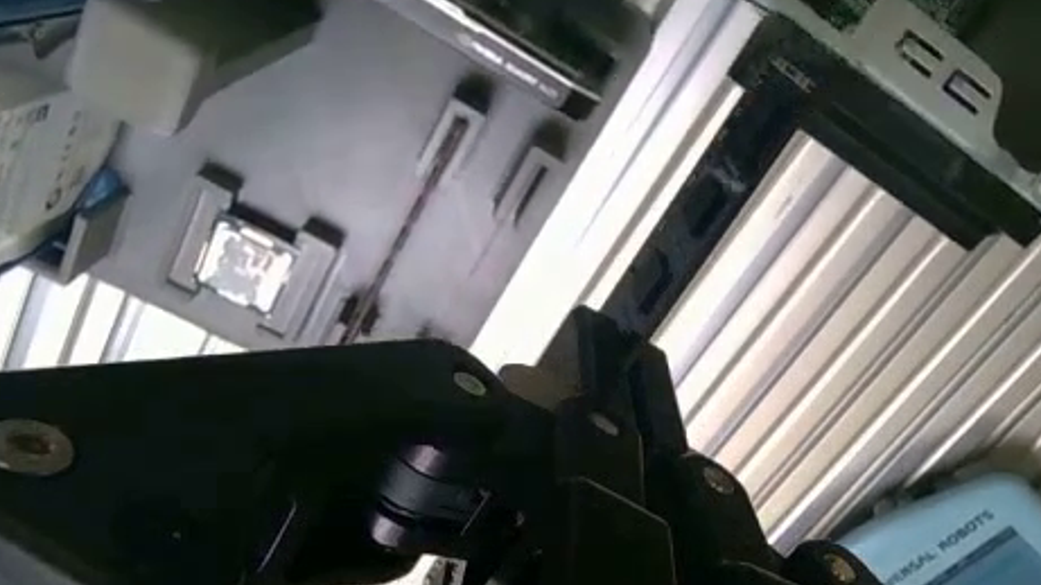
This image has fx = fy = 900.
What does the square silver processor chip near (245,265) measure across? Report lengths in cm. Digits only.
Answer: 3.6
